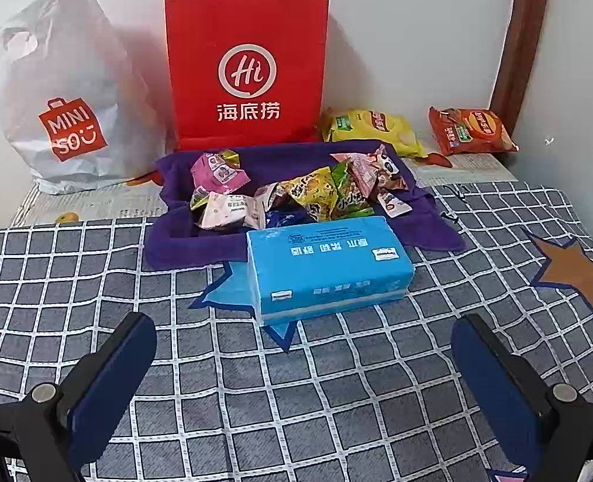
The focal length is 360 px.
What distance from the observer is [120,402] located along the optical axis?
3.19 inches

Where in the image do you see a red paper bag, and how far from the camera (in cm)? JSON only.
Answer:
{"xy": [248, 65], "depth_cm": 46.7}

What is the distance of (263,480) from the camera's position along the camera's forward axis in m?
0.24

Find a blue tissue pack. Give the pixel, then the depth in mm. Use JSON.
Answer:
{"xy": [327, 270], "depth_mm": 333}

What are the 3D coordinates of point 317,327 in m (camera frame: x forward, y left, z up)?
(0.352, -0.020, -0.086)

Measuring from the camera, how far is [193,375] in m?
0.30

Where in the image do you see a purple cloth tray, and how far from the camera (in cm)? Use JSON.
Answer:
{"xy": [175, 240], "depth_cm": 37.7}

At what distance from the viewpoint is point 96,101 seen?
15.99 inches

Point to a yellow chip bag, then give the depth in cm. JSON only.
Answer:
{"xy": [371, 129], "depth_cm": 60.0}

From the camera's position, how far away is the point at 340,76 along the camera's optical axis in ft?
2.02

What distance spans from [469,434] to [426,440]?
0.144 feet

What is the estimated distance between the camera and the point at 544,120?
0.60 metres

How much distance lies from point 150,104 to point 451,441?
57.6 centimetres

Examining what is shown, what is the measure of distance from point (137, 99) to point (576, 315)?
66.5cm

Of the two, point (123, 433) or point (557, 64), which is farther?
point (557, 64)

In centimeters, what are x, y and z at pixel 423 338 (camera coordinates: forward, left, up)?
(34.4, -12.9, -10.2)

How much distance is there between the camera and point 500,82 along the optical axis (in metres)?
0.67

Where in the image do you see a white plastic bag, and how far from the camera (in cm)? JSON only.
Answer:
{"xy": [68, 100], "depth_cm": 38.9}

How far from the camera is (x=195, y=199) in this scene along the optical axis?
453 mm

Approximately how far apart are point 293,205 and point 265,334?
0.600 feet

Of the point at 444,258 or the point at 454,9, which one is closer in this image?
the point at 444,258

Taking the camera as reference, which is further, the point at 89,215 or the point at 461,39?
the point at 461,39

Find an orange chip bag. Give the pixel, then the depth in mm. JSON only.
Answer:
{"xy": [471, 129], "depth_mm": 645}
